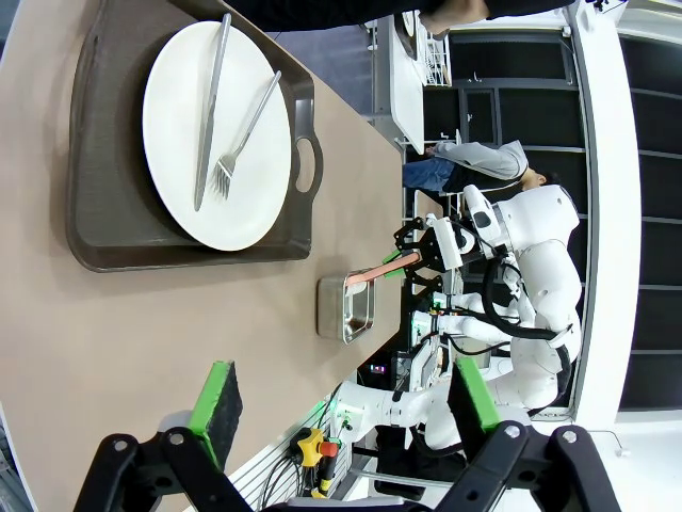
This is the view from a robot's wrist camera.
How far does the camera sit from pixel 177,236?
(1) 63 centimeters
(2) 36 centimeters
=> (2)
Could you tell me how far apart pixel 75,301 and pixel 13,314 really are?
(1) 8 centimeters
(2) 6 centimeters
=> (2)
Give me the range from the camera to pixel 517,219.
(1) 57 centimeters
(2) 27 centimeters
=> (1)
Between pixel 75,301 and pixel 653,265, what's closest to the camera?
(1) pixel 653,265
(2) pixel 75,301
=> (2)
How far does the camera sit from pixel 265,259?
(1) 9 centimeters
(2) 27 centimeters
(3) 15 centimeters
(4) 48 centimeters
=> (4)
